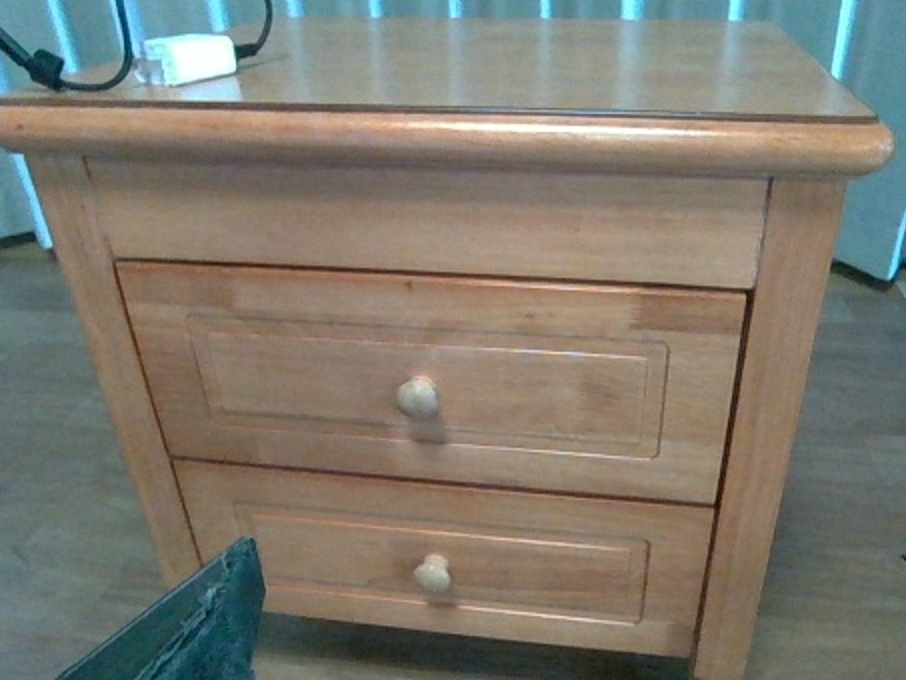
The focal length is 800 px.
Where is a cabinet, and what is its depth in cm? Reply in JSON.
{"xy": [749, 491], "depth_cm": 49.1}
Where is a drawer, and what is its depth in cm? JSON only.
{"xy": [527, 381], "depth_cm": 47.4}
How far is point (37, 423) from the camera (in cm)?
101.1
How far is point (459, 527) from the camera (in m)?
0.541
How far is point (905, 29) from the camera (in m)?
1.142
